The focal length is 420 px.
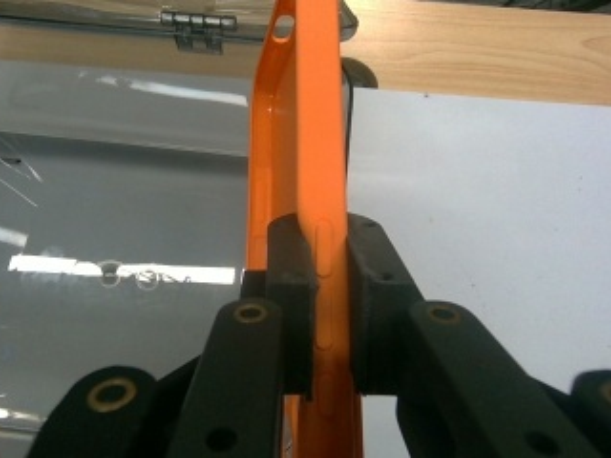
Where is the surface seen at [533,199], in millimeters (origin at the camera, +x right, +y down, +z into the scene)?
(139, -18, 260)

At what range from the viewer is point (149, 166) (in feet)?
0.816

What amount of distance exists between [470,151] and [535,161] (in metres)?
0.041

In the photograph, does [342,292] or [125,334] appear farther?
[125,334]

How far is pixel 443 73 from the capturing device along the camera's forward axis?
306 millimetres

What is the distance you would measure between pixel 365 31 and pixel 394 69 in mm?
40

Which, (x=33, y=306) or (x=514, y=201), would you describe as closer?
(x=33, y=306)

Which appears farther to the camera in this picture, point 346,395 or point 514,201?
point 514,201

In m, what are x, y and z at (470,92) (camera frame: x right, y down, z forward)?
(0.117, -0.097, 0.301)

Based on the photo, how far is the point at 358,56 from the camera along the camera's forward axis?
306 millimetres

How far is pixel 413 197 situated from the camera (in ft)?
0.836

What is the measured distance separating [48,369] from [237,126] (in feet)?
0.570

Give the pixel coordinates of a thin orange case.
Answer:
[300, 144]

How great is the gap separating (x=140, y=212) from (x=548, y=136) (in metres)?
0.261

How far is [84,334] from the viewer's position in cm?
21.6

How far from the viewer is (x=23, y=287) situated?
0.222 meters

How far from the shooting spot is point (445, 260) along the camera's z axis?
0.801 feet

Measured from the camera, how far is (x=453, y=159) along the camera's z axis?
264mm
